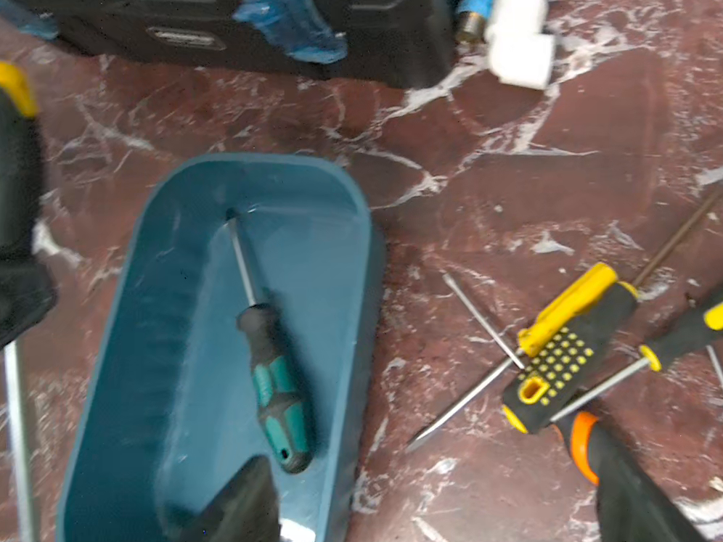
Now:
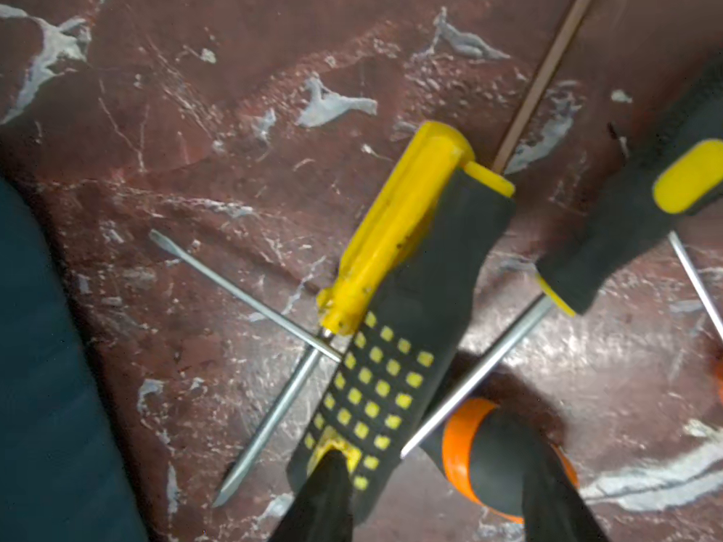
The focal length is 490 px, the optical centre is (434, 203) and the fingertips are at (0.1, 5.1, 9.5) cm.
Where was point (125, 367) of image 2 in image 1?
[387, 347]
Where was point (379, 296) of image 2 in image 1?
[568, 322]
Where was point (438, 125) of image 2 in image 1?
[605, 264]
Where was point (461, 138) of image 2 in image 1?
[615, 272]
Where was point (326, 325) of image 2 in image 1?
[522, 345]
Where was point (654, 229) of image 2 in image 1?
[704, 337]
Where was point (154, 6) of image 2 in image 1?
[481, 182]
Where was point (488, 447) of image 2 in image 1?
[598, 437]
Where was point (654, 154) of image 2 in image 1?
[706, 302]
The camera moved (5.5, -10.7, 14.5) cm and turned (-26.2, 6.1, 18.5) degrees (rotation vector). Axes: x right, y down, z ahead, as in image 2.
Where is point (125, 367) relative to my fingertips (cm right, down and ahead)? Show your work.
Match in image 1: (387, 347)
Lens distortion: small
Corrected for the turn = (387, 347) rotated by (26.2, -6.1, -18.5) degrees = (348, 138)
Disparity in y = 138 − 367 = -229 px
Pixels from centre = 138 − 203 = -65 px
Depth = (focal length × move down − pixels from centre × move ahead) ÷ disparity = (490 × (-10.7) − (-65) × 14.5) ÷ (-229) = (-5243 − (-942.5)) ÷ (-229) = -4300.5 ÷ (-229) = 18.8 cm
Right of the camera ≈ -11.8 cm
Down from the camera ≈ 5.9 cm
From the fingertips = (right, down, depth) − fingertips = (-11.8, 5.9, 18.8) − (0.1, 5.1, 9.5) = (-11.9, 0.8, 9.3) cm
Would closing now pinch that exact spot? no
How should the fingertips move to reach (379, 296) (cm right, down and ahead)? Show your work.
Match in image 1: (568, 322)
Lens distortion: small
Corrected for the turn = (568, 322) rotated by (26.2, -6.1, -18.5) degrees = (509, 57)
Disparity in y = 57 − 296 = -239 px
Pixels from centre = 57 − 203 = -146 px
Depth = (focal length × move down − pixels from centre × move ahead) ÷ disparity = (490 × (-10.7) − (-146) × 14.5) ÷ (-239) = (-5243 − (-2117)) ÷ (-239) = -3126 ÷ (-239) = 13.1 cm
Right of the camera ≈ -1.5 cm
Down from the camera ≈ 2.3 cm
From the fingertips = (right, down, depth) − fingertips = (-1.5, 2.3, 13.1) − (0.1, 5.1, 9.5) = (-1.6, -2.8, 3.6) cm
Would closing now pinch that exact spot? no
